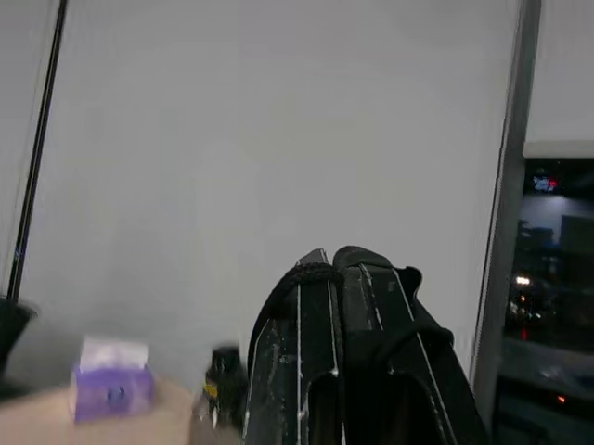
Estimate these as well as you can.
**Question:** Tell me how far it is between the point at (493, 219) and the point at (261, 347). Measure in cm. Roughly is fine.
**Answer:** 70 centimetres

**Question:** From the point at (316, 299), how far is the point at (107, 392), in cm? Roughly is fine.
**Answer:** 64 centimetres

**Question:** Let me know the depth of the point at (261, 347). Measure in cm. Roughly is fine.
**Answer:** 7 centimetres

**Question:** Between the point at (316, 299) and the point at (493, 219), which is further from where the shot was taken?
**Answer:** the point at (493, 219)

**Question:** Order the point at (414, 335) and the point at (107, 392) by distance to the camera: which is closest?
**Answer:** the point at (414, 335)

